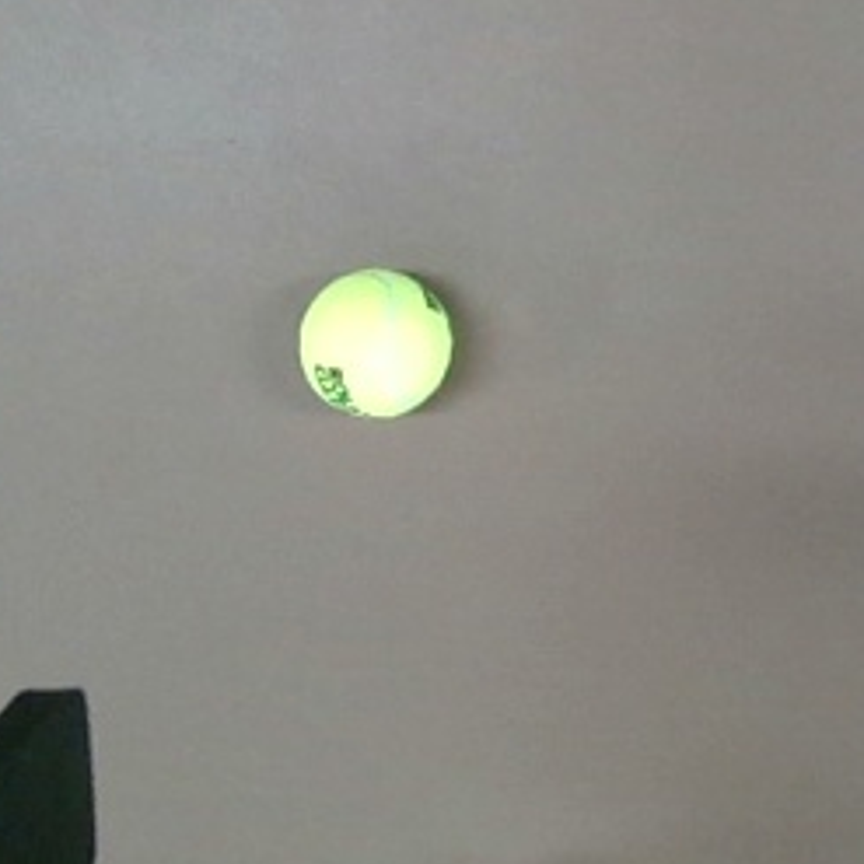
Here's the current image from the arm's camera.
Edge to edge, how wide is the tennis ball at x=372, y=337? Round it.
0.06 m
